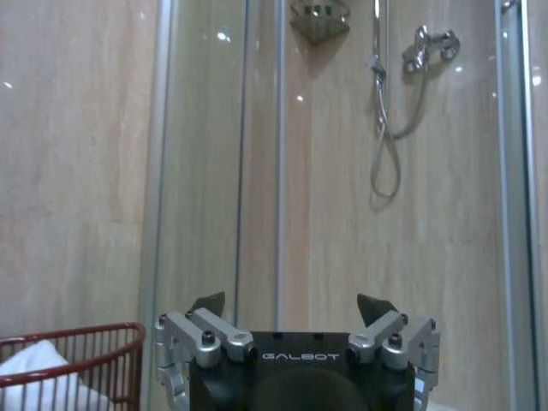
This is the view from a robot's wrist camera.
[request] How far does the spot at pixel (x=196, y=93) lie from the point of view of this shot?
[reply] 76cm
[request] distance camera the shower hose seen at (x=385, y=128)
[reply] 123cm
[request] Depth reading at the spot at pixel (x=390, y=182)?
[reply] 119cm
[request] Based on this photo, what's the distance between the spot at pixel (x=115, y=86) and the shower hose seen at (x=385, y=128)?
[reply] 104cm
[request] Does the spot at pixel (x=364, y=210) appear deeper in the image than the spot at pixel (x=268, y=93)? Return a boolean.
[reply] True
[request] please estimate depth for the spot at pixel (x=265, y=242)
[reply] 56cm
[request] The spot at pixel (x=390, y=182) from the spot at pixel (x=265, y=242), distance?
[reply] 82cm
